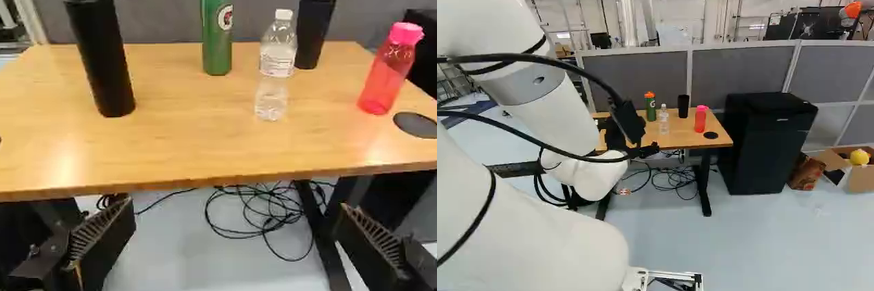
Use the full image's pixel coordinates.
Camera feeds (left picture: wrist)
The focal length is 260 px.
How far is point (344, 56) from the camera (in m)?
0.821
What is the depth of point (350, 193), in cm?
86.3
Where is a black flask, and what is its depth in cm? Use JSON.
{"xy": [100, 53], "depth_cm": 44.0}
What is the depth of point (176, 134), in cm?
49.1
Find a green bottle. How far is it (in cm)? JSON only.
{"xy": [216, 37], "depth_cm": 61.6}
